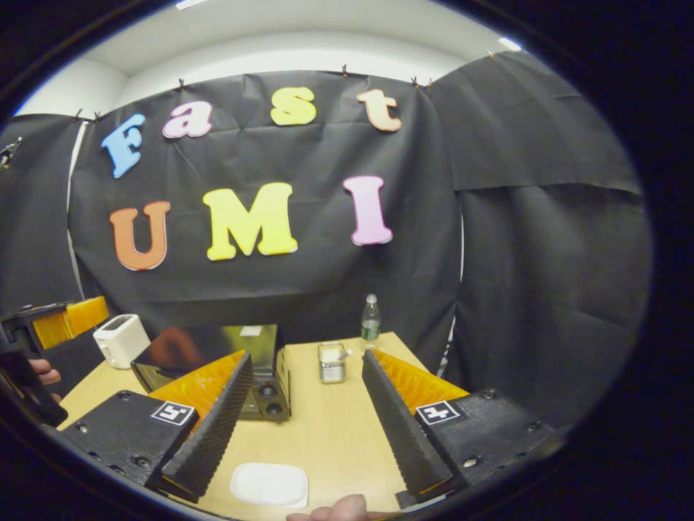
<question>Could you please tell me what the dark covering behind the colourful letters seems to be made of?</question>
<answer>Black fabric or similar sheeting</answer>
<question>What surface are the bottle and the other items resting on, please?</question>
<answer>A light wood-coloured table</answer>
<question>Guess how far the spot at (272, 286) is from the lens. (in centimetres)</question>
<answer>88.4</answer>
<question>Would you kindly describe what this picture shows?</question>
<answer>A fisheye view past two black and orange gripper jaws shows a table with a microwave-like appliance, a bottle and other items, in front of a black backdrop with colourful letters reading "Fast UMI".</answer>
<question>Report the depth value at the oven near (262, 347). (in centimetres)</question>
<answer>46.8</answer>
